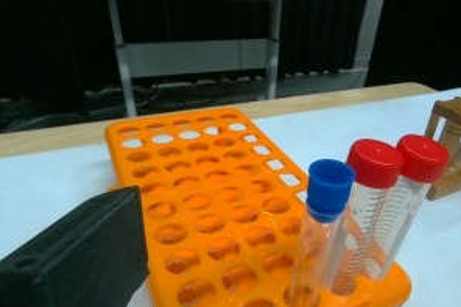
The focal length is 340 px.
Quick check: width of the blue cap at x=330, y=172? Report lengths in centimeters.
Close to 1.4 centimeters.
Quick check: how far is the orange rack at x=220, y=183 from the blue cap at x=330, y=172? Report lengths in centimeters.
About 12.8 centimeters.
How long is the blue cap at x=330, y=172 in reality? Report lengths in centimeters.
It measures roughly 2.3 centimeters.
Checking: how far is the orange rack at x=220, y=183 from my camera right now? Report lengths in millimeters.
I'd estimate 235 millimeters.
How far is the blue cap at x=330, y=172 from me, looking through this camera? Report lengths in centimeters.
It's roughly 12.2 centimeters from the lens.
